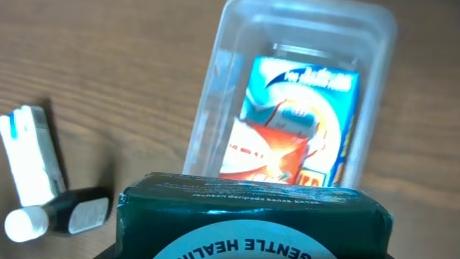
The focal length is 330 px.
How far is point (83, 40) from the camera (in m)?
0.414
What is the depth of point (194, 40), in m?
0.372
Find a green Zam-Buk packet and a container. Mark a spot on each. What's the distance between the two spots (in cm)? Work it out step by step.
Green Zam-Buk packet: pixel (250, 254), depth: about 7.0 cm
Container: pixel (325, 33), depth: about 26.4 cm
Difference across the image: about 13.2 cm
Depth difference = 26.4 - 7.0 = 19.4 cm
Straight-line distance = sqrt(difference across the image^2 + depth difference^2) = sqrt(13.2^2 + 19.4^2) = 23.5 cm
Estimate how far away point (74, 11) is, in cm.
41.9
